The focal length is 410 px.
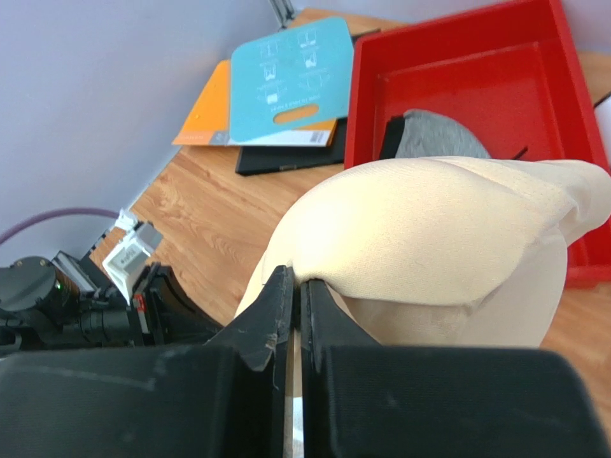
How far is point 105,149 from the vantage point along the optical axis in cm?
78.0

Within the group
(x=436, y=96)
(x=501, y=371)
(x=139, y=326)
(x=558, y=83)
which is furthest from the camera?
(x=436, y=96)

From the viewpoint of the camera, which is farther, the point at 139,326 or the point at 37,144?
the point at 37,144

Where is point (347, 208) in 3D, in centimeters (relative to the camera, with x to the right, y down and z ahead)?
(1.4, -0.7, 13.8)

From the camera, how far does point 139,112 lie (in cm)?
80.5

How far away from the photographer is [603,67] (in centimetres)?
58.3

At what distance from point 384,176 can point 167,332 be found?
0.373 meters

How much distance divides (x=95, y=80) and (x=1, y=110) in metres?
0.156

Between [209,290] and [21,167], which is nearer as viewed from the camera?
[209,290]

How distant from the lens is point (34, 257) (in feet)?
1.289

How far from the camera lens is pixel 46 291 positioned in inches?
14.70

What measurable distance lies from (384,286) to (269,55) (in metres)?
0.810

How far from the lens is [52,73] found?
2.201 ft

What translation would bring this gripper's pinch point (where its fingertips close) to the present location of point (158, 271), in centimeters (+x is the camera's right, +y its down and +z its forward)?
(-15.7, 3.0, 29.1)

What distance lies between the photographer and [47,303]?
377mm

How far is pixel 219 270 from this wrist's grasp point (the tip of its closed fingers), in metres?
0.524

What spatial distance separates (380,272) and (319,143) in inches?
21.98

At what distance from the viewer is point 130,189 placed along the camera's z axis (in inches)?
33.34

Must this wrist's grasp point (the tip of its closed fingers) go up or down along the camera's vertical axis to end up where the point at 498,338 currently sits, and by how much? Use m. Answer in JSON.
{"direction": "down", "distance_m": 0.025}

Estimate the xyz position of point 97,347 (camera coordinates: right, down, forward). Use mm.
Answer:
(-223, 127, 436)

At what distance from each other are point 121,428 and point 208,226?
0.693 metres

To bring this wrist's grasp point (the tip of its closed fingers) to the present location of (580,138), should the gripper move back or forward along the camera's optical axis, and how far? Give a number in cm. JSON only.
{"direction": "forward", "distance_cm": 33.5}

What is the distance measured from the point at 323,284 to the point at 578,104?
1.674 ft

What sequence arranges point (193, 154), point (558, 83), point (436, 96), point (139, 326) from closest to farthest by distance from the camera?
point (139, 326) → point (558, 83) → point (436, 96) → point (193, 154)

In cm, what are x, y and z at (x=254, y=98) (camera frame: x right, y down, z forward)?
(-9.8, -25.0, 78.1)

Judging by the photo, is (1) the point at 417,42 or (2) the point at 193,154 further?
(2) the point at 193,154

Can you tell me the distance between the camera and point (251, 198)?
701 millimetres
